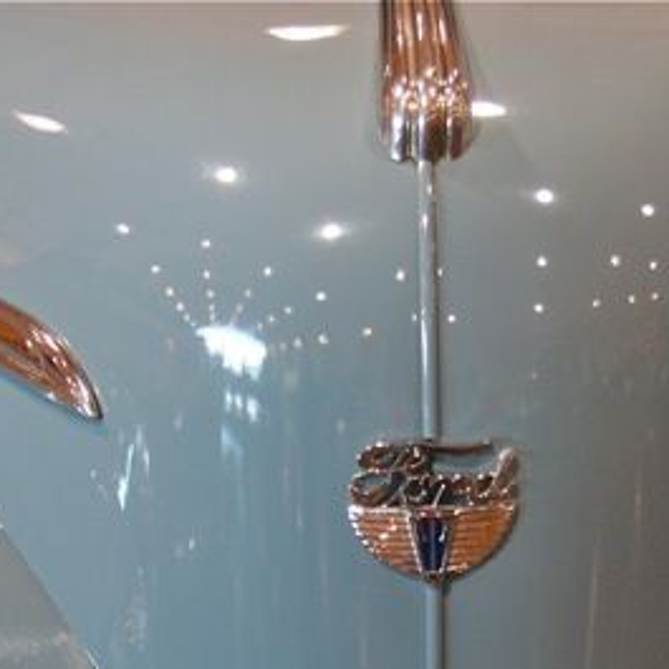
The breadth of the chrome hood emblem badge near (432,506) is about 0.09 m.
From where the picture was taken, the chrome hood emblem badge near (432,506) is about 1.58 m away.
